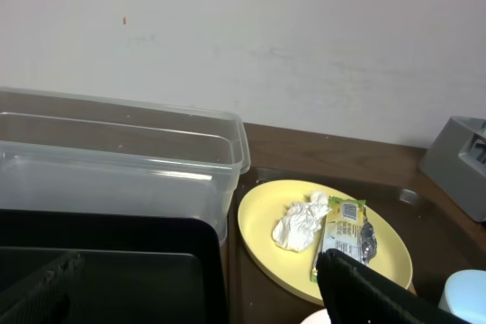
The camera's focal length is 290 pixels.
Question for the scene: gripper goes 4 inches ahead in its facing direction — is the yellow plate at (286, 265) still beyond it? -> yes
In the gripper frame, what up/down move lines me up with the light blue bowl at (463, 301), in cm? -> 13.3 centimeters down
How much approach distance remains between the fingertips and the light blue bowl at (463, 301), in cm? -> 9.2 centimeters
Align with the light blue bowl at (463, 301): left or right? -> right
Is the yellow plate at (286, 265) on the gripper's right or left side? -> right
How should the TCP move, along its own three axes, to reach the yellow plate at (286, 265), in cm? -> 9.0 centimeters right, 15.7 centimeters down, 15.5 centimeters forward
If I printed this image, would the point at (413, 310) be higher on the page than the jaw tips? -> no
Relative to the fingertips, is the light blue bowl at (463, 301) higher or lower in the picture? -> lower
